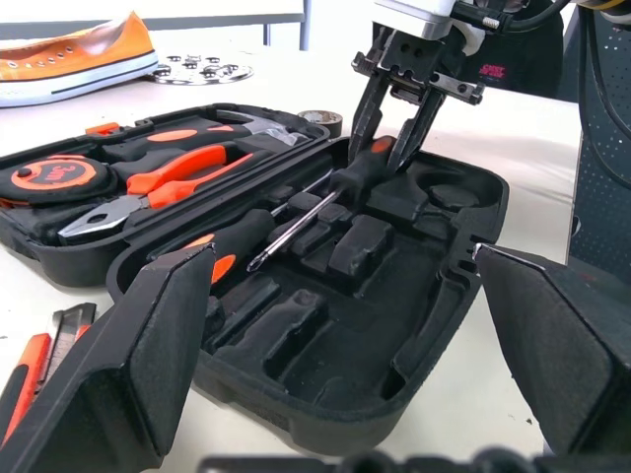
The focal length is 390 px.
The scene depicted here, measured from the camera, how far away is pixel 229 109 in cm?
38.9

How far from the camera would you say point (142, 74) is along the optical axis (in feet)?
1.774

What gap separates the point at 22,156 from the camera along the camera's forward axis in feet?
0.810

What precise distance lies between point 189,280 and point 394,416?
0.083 m

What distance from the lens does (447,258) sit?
0.645 feet

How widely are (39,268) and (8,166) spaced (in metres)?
0.092

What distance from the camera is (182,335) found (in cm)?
7.9

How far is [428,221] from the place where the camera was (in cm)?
24.6

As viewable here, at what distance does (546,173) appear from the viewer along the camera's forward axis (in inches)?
14.14

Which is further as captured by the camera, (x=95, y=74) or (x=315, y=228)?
(x=95, y=74)

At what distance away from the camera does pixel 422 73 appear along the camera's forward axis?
0.250 meters

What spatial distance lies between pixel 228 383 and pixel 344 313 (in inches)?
2.67

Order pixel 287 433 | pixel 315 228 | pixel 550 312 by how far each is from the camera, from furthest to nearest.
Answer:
pixel 315 228, pixel 287 433, pixel 550 312

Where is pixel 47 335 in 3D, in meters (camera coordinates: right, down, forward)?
(-0.108, 0.040, 0.155)

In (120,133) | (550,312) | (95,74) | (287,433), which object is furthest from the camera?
(95,74)

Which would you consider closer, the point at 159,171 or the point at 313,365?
the point at 313,365

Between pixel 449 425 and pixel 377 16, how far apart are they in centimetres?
21.9

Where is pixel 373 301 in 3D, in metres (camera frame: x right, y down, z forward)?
(0.029, 0.032, 0.192)

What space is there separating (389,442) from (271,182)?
0.173 meters

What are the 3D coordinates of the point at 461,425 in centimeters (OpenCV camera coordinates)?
(5.2, 6.7, 13.7)

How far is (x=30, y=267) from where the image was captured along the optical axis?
19.5 cm

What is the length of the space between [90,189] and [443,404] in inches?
8.69

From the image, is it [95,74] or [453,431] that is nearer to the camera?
[453,431]
